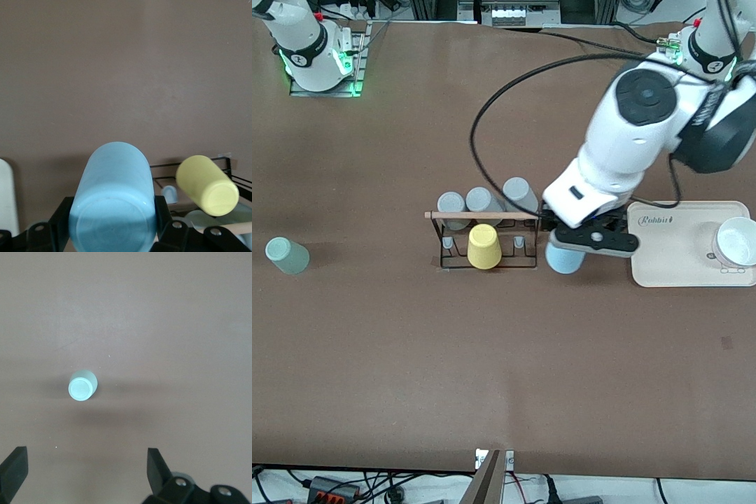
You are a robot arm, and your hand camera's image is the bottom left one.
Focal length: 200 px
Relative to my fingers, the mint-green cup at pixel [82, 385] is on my left.
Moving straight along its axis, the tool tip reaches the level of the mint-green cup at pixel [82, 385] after 12 in.
